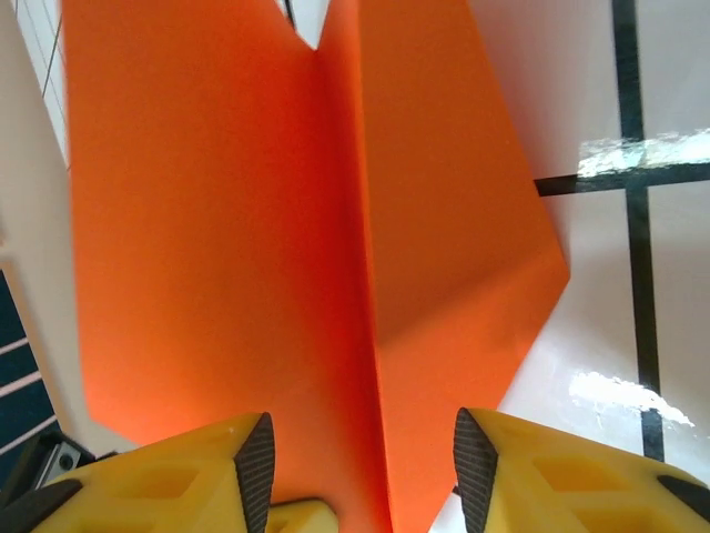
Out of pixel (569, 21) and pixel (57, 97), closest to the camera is pixel (569, 21).
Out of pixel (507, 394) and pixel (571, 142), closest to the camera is pixel (571, 142).
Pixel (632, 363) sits 9.4 cm from the camera.
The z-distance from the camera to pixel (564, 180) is 9.5 cm.
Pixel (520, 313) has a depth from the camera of 10.7 cm.
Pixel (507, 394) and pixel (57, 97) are 60.4 cm apart.
